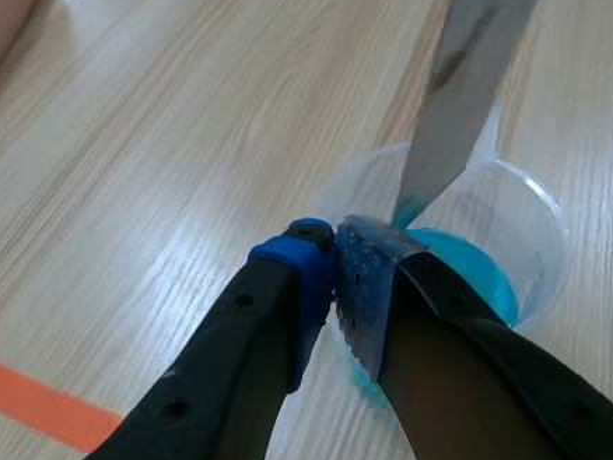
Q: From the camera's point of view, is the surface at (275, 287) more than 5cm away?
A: Yep
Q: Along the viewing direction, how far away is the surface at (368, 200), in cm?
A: 24cm
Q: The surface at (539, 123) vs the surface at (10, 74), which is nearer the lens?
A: The surface at (539, 123)
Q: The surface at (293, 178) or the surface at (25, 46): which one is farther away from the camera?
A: The surface at (25, 46)
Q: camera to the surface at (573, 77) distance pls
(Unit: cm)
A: 36cm
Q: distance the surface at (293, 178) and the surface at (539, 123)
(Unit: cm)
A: 16cm
